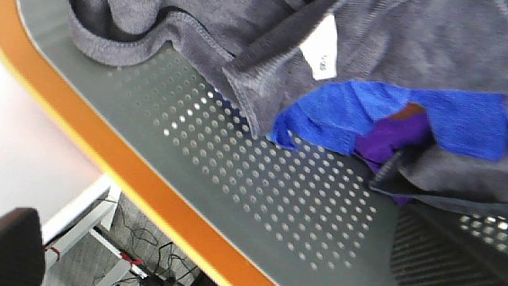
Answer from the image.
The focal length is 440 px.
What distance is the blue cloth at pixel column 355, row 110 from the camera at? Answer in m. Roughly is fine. The camera is 0.33 meters from the blue cloth at pixel column 355, row 110.
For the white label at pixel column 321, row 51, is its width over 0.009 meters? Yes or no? Yes
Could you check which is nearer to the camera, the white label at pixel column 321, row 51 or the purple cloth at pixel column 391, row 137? Closer: the white label
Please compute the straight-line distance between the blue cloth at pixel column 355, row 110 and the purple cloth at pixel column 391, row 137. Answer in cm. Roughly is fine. Best guess: 5 centimeters.
